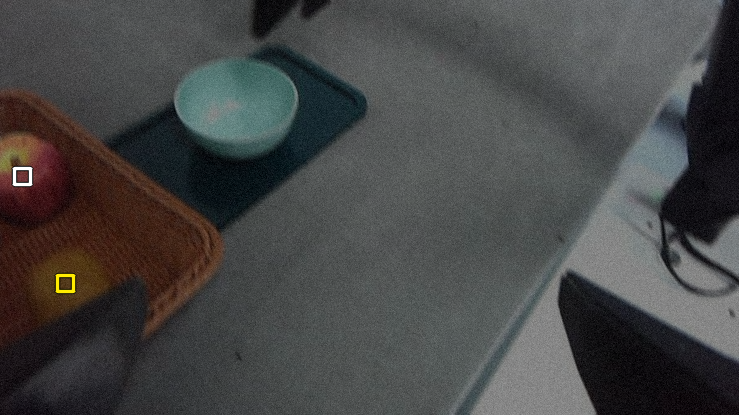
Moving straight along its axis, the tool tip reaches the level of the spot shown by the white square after 31.4 cm.
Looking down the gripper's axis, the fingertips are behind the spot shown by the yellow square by 24.7 cm.
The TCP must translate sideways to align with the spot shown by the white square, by 27.0 cm to the left.
